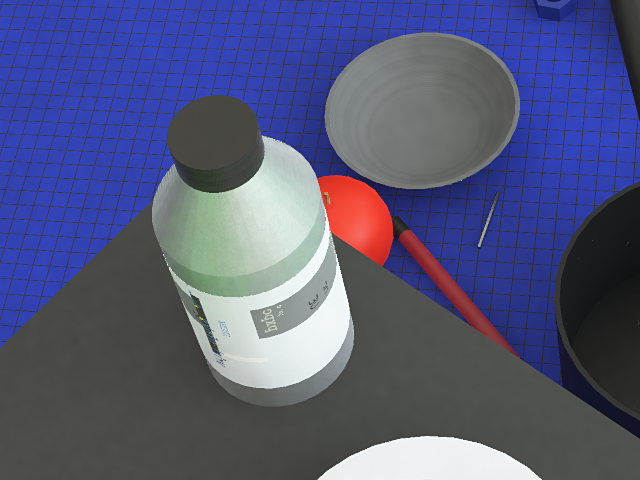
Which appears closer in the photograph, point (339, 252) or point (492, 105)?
point (339, 252)

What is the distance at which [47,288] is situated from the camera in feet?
3.56

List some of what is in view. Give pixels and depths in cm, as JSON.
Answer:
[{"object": "pen", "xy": [447, 283], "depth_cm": 103.4}]

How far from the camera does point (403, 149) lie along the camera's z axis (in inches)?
43.35

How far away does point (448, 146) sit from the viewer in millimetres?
1097

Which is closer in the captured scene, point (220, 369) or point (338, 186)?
point (220, 369)

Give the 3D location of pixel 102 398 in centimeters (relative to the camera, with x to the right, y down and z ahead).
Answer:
(-8.4, 6.1, 65.3)

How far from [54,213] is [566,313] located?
35.7cm

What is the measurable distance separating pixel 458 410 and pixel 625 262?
40.4cm

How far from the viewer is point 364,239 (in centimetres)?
100.8

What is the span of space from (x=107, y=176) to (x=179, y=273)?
0.56 metres

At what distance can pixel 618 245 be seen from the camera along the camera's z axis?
988 millimetres

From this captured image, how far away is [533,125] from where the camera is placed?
1102mm

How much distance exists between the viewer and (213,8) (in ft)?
3.93

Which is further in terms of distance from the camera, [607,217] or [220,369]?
[607,217]

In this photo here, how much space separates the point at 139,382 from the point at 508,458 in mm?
152

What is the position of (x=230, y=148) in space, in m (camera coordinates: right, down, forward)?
(-0.029, -0.029, 0.539)

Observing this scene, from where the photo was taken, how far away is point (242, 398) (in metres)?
0.64
